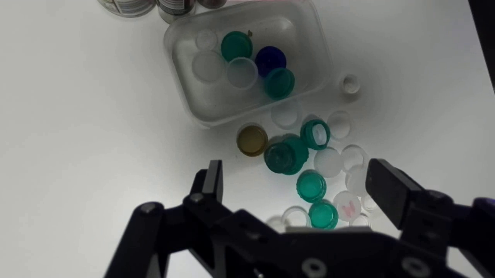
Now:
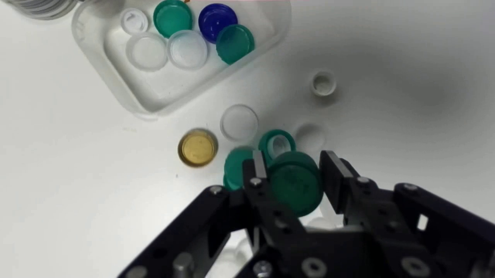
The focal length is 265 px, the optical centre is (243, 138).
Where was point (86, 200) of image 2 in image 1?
[159, 186]
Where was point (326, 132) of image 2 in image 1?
[351, 123]
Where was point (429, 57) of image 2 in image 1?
[426, 63]
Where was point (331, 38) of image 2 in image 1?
[354, 46]
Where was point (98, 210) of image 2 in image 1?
[170, 194]
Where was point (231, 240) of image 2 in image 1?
[281, 214]
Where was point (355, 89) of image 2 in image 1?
[373, 88]
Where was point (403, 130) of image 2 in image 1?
[408, 120]
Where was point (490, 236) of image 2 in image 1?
on the gripper
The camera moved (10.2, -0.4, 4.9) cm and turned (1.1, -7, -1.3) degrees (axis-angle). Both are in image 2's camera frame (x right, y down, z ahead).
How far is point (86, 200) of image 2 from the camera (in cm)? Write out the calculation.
In image 1: (159, 186)
Lens distortion: small
Without the rotation = (159, 186) rotated by (-1.1, 7, 1.3) degrees = (192, 188)
Disparity in x = 192 - 86 = 106 px
Pixels from centre = 192 - 243 = -51 px
Depth = (focal length · move right - pixels from centre · move ahead) / disparity = (265 · 10.2 - (-51) · 4.9) / 106 = (2703 - (-249.9)) / 106 = 2952.9 / 106 = 27.9 cm
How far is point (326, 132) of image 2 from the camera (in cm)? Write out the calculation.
In image 1: (351, 123)
Lens distortion: small
Without the rotation = (351, 123) rotated by (-1.1, 7, 1.3) degrees = (391, 130)
Disparity in x = 391 - 326 = 65 px
Pixels from centre = 391 - 243 = 148 px
Depth = (focal length · move right - pixels from centre · move ahead) / disparity = (265 · 10.2 - 148 · 4.9) / 65 = (2703 - 725.2) / 65 = 1977.8 / 65 = 30.4 cm
